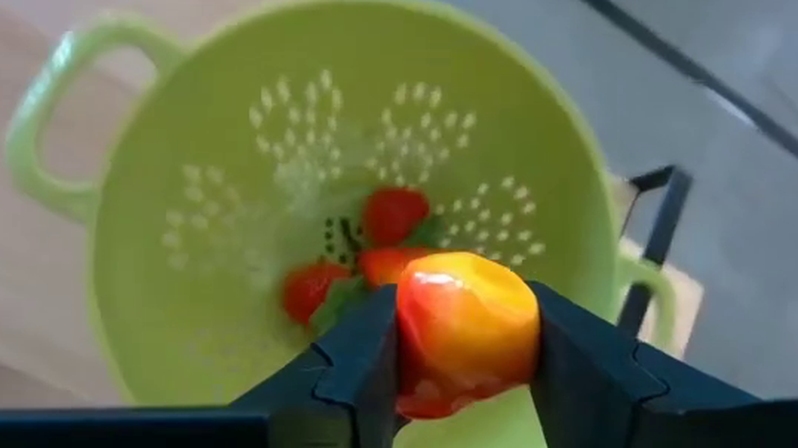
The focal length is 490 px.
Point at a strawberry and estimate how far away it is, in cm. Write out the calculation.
Location: (395, 208)
Edge pixels: (362, 216), (426, 216)
Span in pixels = 426 - 362 = 64 px
Physical span: about 2.6 cm
Distance = focal length * physical span / span in pixels = 490 * 2.6 / 64 = 19.9 cm
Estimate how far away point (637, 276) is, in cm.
15.4
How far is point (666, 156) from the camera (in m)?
1.55
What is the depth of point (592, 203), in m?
0.16
